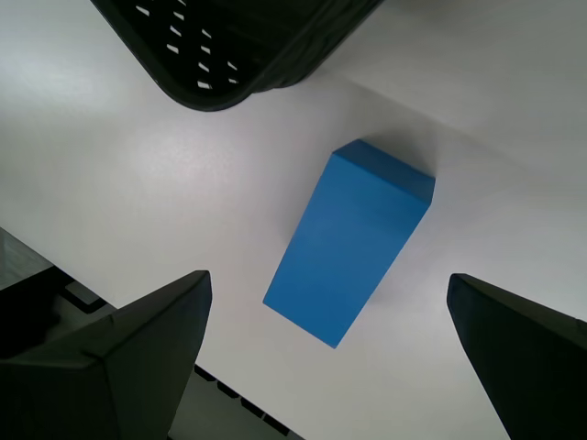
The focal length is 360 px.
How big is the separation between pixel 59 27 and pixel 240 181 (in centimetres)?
14.6

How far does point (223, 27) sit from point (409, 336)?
0.188 m

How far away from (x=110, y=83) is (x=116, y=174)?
0.057 m

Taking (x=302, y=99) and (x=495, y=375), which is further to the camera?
(x=302, y=99)

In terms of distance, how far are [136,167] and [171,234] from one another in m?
0.048

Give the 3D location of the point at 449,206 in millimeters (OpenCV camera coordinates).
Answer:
(72, -7, 169)

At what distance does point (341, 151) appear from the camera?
143 mm

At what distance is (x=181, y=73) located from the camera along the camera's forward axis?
12.5cm

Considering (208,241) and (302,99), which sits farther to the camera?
(208,241)

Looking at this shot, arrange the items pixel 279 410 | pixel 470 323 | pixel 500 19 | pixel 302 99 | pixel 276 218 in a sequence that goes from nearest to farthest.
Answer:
pixel 470 323, pixel 500 19, pixel 302 99, pixel 276 218, pixel 279 410

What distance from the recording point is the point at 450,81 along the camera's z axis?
15.2cm

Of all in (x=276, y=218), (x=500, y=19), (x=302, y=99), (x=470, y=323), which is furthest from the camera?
(x=276, y=218)

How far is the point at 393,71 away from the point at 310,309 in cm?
11.4

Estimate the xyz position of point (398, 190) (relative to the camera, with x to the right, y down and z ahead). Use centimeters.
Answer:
(3.7, -1.2, 13.2)

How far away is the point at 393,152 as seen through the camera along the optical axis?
0.557ft

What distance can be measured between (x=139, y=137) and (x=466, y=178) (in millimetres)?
185

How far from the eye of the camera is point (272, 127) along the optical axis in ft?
0.613

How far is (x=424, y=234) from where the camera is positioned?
0.582 feet

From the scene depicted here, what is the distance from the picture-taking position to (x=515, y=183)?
0.156m

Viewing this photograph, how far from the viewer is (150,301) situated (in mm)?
81

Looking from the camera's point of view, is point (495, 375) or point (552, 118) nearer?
point (495, 375)

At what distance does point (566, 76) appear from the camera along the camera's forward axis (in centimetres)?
13.8

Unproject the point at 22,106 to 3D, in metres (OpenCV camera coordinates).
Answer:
(-0.192, -0.080, 0.244)
